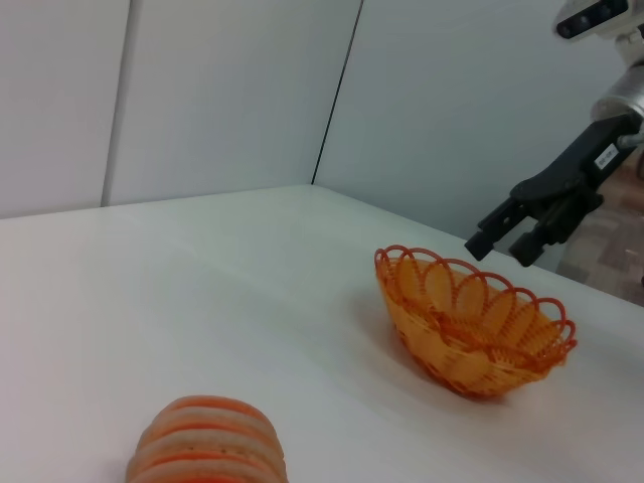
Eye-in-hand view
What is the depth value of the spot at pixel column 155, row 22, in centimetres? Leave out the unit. 54.3
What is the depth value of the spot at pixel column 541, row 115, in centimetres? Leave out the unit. 78.4
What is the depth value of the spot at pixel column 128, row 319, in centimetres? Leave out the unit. 37.8
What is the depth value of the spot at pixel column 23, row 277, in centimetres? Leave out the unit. 39.4
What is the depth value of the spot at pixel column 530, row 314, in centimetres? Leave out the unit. 46.0
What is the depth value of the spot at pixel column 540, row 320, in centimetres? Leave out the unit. 45.0
